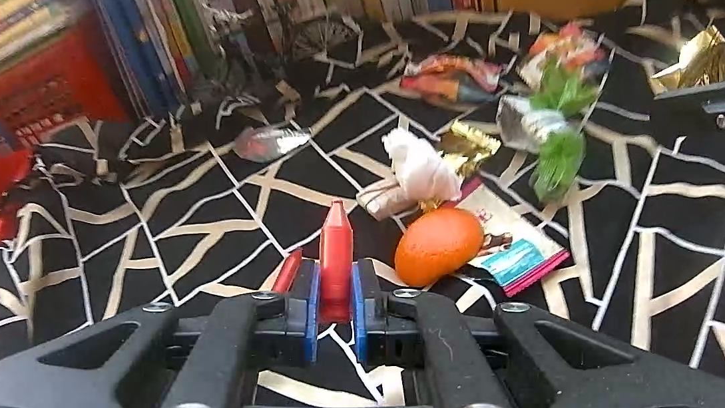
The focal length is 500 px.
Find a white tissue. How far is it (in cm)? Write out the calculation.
Pixel: (425, 178)
Endpoints: (387, 135), (445, 200)
Size in pixels = √((445 - 387)² + (200 - 135)²) = 87 px
Actual size ≈ 5.5 cm
Distance from the camera = focal length × actual size / size in pixels = 500 × 5.5 / 87 = 31.6 cm
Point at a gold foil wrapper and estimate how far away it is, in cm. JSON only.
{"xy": [706, 61], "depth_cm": 17.3}
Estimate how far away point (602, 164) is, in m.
0.32
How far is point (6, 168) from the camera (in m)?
0.45
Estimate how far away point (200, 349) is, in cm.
7.6
